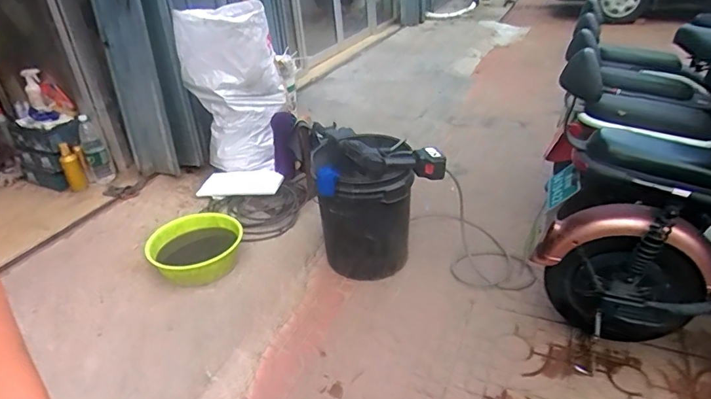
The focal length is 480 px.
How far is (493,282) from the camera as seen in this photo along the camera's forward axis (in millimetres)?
1648

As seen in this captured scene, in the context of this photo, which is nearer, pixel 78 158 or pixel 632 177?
pixel 632 177

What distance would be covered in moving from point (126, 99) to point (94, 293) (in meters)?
0.91

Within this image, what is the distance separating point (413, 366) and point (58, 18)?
1.98 metres

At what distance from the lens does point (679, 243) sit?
1.12 metres

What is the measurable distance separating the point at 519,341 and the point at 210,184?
1513mm

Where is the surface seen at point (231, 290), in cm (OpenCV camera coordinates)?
(-41.6, 30.5, 159.5)

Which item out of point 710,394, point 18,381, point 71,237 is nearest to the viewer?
point 18,381

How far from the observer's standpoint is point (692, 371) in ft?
4.33

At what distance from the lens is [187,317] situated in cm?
152.0

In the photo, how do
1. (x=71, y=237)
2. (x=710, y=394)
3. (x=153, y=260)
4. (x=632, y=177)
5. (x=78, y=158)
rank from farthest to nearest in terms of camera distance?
(x=78, y=158) → (x=71, y=237) → (x=153, y=260) → (x=710, y=394) → (x=632, y=177)

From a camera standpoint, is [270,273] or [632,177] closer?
[632,177]

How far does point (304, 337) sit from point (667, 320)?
0.97 metres

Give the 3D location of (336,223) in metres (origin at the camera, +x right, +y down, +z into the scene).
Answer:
(-0.064, 0.080, 1.598)

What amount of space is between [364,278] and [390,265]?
0.352 ft

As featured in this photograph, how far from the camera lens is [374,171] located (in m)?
1.47

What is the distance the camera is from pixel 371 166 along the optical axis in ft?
4.86

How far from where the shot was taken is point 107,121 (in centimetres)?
216.1

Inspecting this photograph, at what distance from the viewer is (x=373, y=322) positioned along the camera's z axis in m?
1.53

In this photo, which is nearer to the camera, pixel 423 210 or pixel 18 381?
pixel 18 381

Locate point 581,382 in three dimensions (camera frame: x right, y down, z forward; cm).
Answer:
(61.4, 49.7, 129.9)

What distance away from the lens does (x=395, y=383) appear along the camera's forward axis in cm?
131.6

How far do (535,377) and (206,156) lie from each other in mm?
1704
